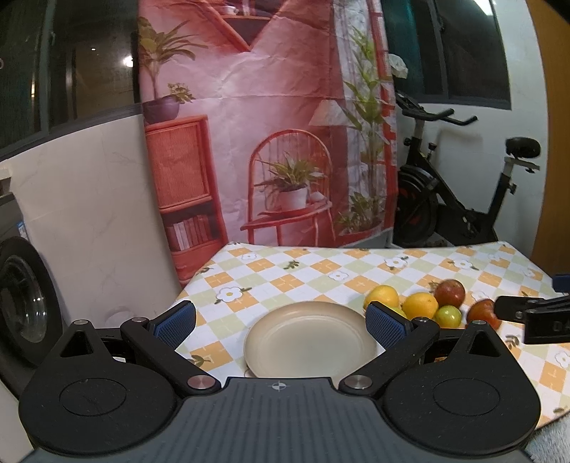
Q: How far into the scene is the spot at (353,25), counting from the camera, in millimeters? Tell me briefly.
A: The spot at (353,25) lies at roughly 963 mm from the camera.
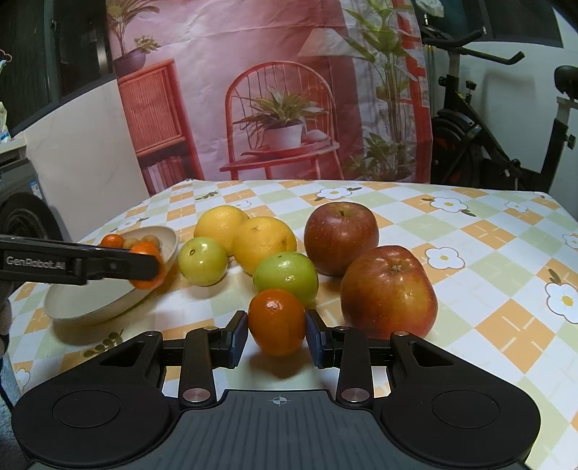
Q: How far into the scene is the spot at (303,219), counting from the camera, in millimeters? Tell me briefly.
A: The spot at (303,219) lies at roughly 348 mm from the camera.
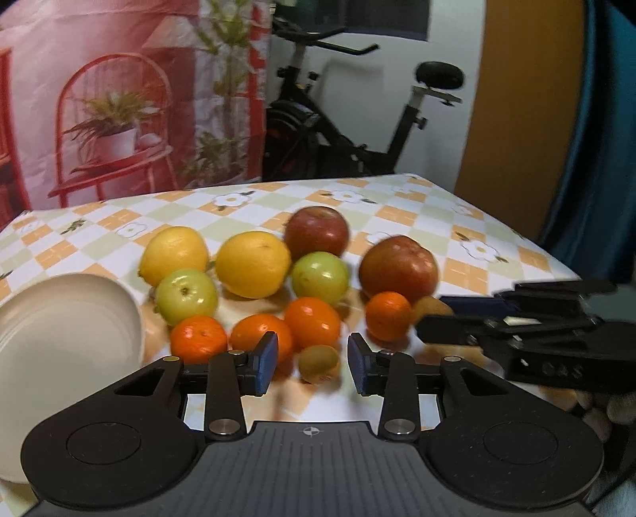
Q: How far into the scene is the spot at (276,180), counting from the camera, in millimeters? Tell me briefly.
A: The spot at (276,180) lies at roughly 1443 mm from the camera.
